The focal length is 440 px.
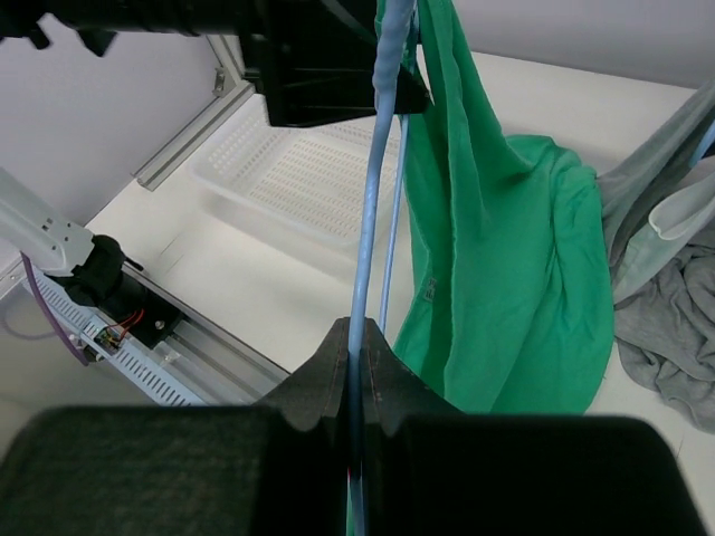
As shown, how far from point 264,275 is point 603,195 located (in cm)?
46.8

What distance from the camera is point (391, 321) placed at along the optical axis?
58.4 cm

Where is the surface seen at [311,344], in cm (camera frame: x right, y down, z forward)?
(-6.4, 9.6, 59.0)

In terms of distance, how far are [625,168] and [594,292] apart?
0.517ft

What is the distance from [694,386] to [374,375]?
1.707ft

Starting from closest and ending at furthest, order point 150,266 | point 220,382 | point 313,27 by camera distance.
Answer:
point 313,27 < point 220,382 < point 150,266

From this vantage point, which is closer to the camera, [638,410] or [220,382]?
[638,410]

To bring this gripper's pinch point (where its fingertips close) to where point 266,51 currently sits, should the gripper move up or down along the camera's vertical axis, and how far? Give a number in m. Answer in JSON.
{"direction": "up", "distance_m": 0.124}

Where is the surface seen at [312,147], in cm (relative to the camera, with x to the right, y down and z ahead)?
(-8.5, -22.9, 79.3)

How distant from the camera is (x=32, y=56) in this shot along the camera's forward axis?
2.314 feet

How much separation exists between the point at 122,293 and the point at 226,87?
48.9cm

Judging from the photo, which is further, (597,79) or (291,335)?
(597,79)

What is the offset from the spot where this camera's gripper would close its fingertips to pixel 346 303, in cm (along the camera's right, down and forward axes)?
(-1.5, 2.4, 46.3)

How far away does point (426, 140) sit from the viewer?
0.27 metres

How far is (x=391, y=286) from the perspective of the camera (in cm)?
61.1

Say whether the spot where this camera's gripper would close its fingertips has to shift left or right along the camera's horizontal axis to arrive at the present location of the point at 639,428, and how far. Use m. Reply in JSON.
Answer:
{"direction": "right", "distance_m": 0.023}

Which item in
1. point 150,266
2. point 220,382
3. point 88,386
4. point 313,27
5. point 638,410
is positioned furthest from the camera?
point 150,266

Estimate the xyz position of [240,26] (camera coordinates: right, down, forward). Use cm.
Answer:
(-6.0, -12.6, 22.0)

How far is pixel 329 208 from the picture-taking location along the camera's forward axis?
2.322ft

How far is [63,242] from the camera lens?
0.53 m

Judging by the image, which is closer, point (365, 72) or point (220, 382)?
point (365, 72)

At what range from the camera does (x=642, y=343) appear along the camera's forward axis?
482 millimetres

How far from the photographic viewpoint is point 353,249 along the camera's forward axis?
0.66 m

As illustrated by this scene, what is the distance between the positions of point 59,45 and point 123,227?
0.32 m

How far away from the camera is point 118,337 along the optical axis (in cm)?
66.1

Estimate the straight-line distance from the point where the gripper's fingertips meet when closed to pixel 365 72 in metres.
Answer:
0.14

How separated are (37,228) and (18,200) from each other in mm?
37
